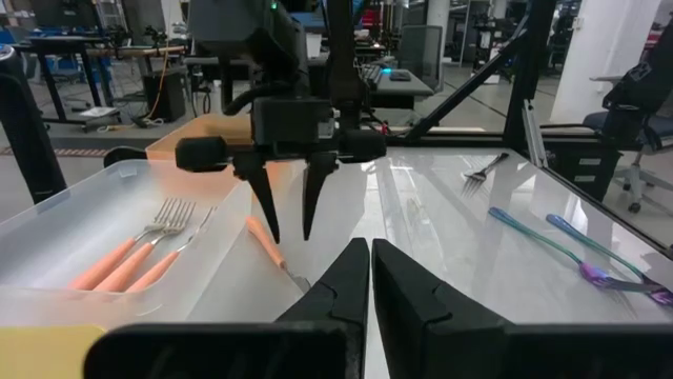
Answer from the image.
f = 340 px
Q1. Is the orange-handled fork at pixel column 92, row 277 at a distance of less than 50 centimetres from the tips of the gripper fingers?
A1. yes

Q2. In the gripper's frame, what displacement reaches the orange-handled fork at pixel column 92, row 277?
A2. 24.9 centimetres left / 13.2 centimetres down / 18.0 centimetres forward

